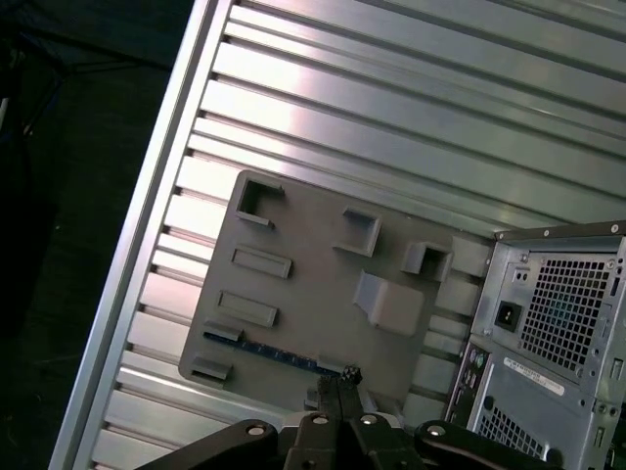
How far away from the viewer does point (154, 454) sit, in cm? I'd estimate 37.0 centimetres.
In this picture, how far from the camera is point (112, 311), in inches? That's 14.8 inches.
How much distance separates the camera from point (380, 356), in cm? About 37.2 centimetres from the camera.
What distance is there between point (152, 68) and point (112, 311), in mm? 1064 millimetres or so.
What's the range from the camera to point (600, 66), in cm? About 38.6 centimetres from the camera.
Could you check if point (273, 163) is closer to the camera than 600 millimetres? yes
